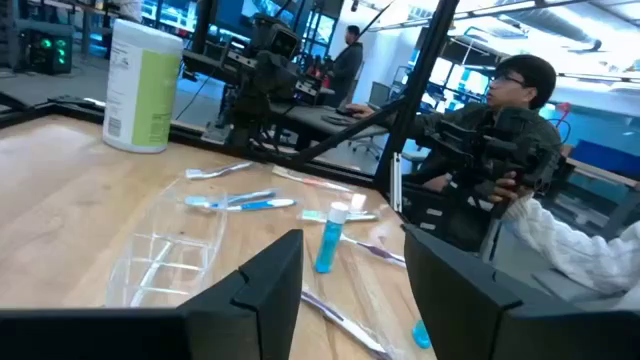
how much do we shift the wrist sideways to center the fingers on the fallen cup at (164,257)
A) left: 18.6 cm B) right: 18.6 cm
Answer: A) left: 18.6 cm
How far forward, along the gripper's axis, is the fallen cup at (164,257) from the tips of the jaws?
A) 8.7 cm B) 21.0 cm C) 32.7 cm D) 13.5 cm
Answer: B) 21.0 cm
